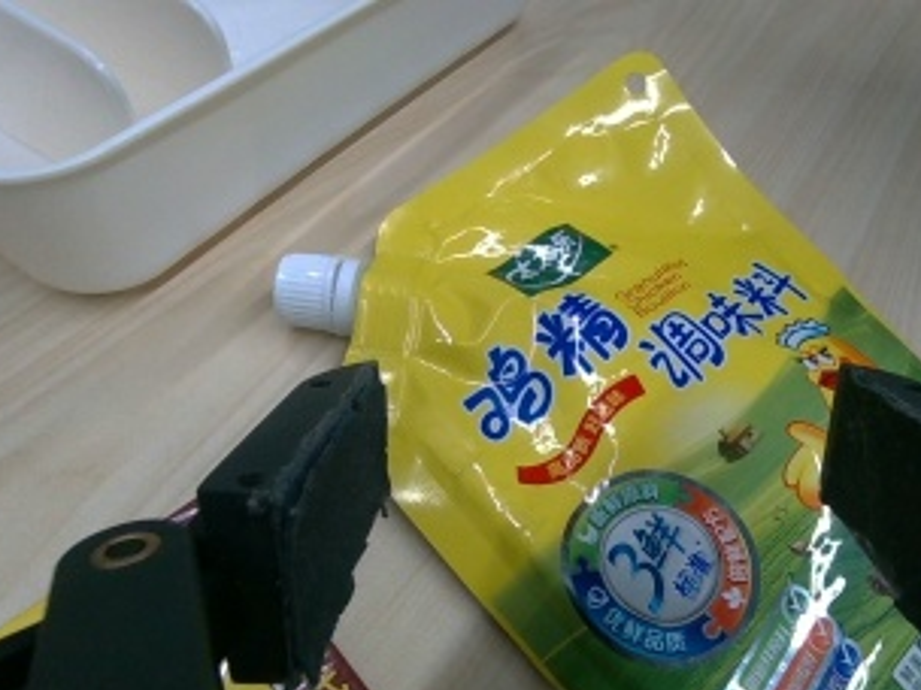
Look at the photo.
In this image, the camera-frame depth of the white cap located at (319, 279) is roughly 170 mm.
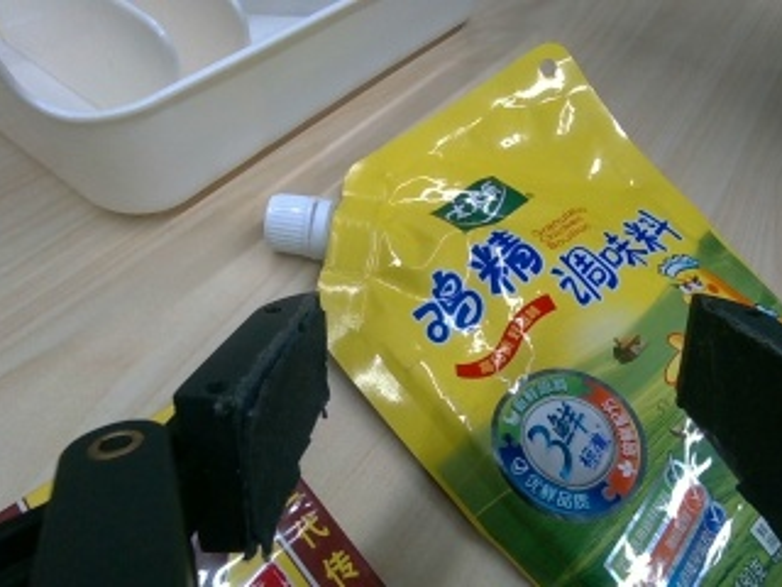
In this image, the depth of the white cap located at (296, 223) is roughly 174 mm.
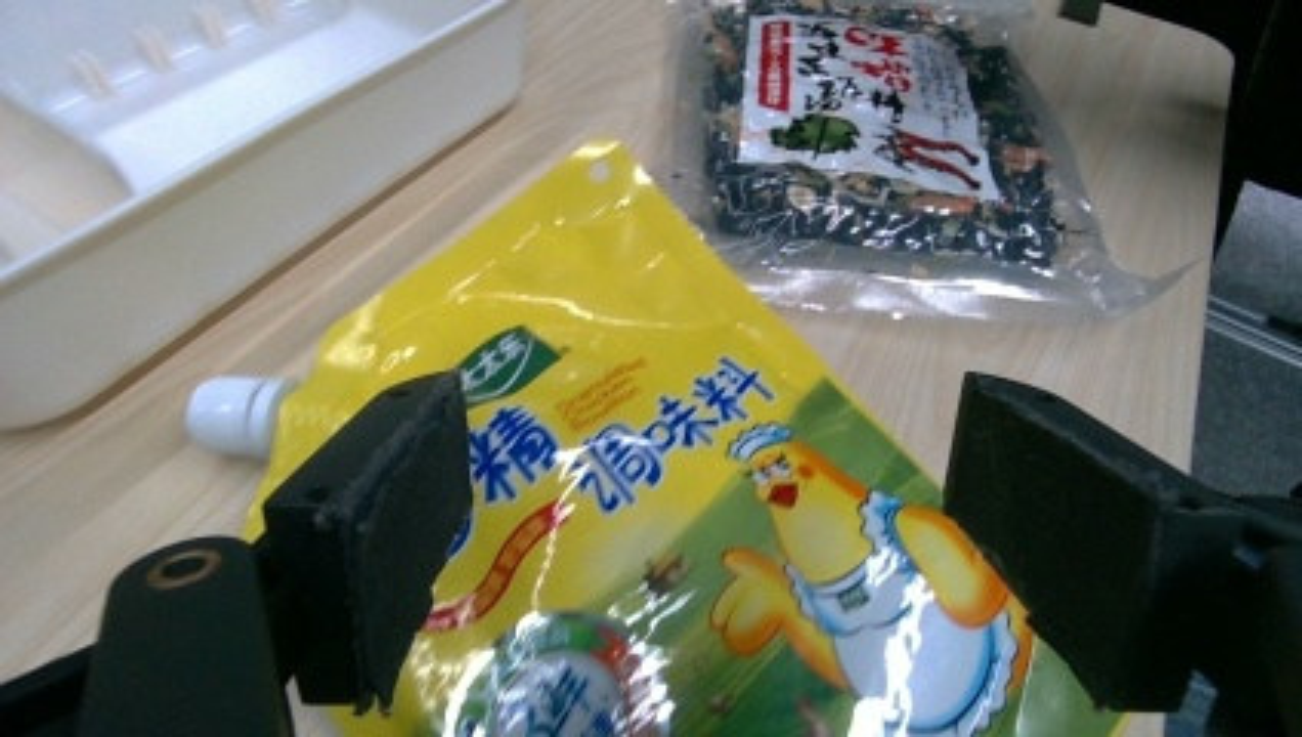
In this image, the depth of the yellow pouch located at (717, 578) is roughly 144 mm.
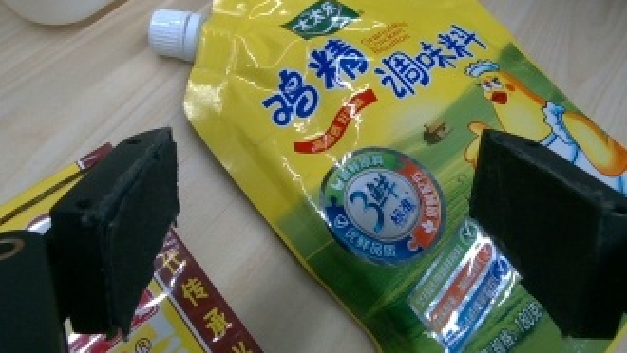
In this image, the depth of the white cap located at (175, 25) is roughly 172 mm.
